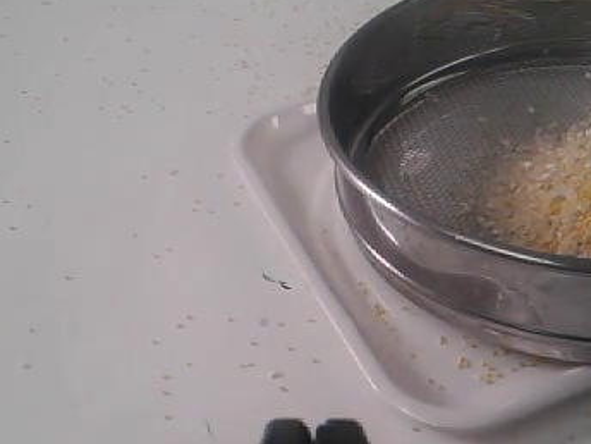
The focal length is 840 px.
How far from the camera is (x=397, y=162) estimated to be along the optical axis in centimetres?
36.7

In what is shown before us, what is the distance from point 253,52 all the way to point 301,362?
0.717 ft

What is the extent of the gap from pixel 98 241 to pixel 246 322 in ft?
0.27

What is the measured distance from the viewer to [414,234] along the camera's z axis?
0.27 metres

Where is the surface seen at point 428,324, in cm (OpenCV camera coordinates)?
(4.8, 3.7, 30.4)

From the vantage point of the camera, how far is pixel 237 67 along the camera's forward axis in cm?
45.1

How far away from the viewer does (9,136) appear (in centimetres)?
42.0

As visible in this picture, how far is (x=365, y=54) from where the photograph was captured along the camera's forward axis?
1.200ft

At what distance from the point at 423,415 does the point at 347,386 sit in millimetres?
30

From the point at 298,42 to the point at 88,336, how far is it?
22.1 cm

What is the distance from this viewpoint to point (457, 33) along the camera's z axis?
389mm

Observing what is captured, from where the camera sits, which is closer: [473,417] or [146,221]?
[473,417]

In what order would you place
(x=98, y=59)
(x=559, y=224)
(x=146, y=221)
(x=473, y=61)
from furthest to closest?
(x=98, y=59), (x=473, y=61), (x=146, y=221), (x=559, y=224)

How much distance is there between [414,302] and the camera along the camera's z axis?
301mm

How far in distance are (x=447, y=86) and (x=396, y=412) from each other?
0.18 metres

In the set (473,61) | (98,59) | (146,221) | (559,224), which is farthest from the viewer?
(98,59)

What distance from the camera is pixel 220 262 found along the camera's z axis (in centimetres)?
33.9

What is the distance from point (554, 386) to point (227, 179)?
17.0 centimetres

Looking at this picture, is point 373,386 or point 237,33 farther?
point 237,33

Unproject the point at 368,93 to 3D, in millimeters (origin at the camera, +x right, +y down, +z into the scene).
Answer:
(32, -56, 373)

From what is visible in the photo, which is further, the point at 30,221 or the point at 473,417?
the point at 30,221

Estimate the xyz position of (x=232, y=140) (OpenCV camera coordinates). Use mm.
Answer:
(-29, -37, 388)

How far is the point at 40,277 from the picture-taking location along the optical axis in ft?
1.12
